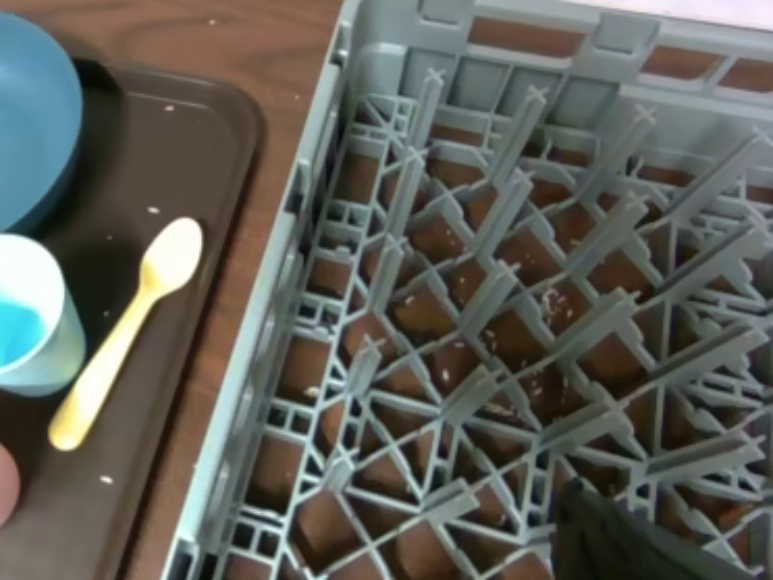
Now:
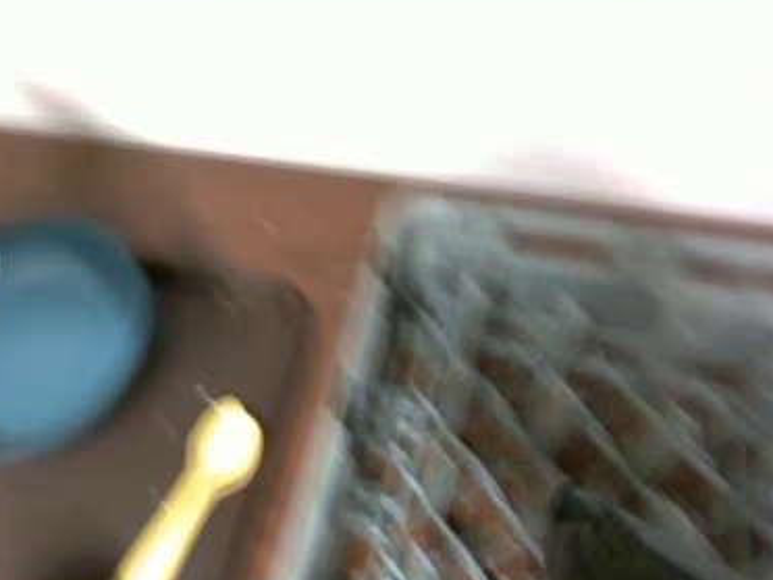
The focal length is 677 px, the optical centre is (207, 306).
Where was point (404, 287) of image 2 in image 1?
[356, 83]
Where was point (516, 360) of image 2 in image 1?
[464, 163]
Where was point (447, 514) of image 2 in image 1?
[389, 310]
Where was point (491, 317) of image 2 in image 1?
[446, 117]
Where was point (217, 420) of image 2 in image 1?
[160, 229]
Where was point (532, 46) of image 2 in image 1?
out of view
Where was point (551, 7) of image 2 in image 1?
out of view
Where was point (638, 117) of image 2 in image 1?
out of view
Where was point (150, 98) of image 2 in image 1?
out of view
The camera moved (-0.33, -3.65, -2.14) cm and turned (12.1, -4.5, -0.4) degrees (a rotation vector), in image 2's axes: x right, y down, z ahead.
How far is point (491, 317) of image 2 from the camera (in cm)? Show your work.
Match in image 1: (446, 117)
Lens distortion: small
Without the rotation = (446, 117) rotated by (-12.1, 4.5, 0.4) degrees = (499, 263)
Disparity in y = 263 − 317 = -54 px
Pixels from centre = 263 − 306 = -43 px
Depth = (focal length × move down − pixels from centre × move ahead) ÷ disparity = (677 × (-3.65) − (-43) × (-2.14)) ÷ (-54) = (-2471.05 − 92.02) ÷ (-54) = -2563.07 ÷ (-54) = 47.5 cm
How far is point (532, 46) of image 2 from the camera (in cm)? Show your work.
Match in image 1: out of view, so can't triangulate
Depth by eye ≈ 43.8 cm
